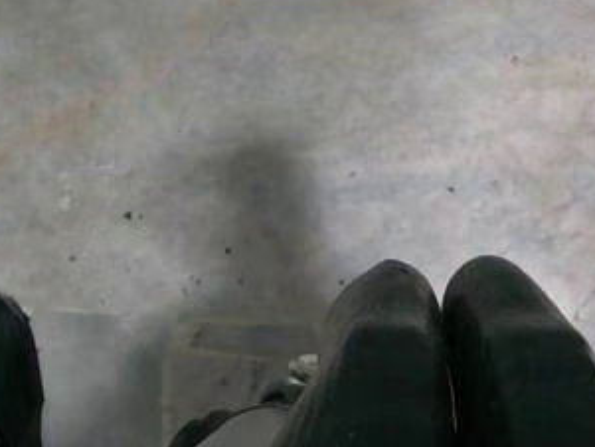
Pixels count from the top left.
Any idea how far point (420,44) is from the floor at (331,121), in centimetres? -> 9.7 cm
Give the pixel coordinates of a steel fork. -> Not in this picture
